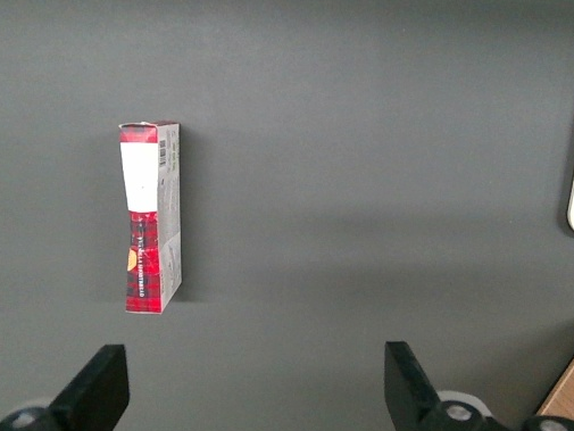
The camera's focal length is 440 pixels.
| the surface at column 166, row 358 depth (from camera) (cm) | 59.1 |
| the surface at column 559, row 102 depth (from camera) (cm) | 52.2 |
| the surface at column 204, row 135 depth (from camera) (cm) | 52.5 |
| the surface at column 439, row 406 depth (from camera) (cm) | 10.2 |
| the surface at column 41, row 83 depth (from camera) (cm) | 50.8 |
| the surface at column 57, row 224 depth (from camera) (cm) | 54.8 |
